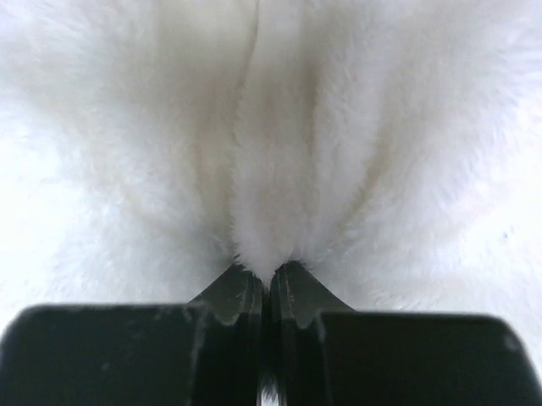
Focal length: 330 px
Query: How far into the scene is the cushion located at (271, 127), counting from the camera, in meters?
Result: 0.11m
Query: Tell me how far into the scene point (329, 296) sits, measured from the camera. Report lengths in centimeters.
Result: 8cm
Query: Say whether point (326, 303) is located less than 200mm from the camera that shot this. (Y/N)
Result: Y
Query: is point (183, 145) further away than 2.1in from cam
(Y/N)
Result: Y
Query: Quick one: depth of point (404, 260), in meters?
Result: 0.12m
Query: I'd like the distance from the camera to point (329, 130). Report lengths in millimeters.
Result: 112mm
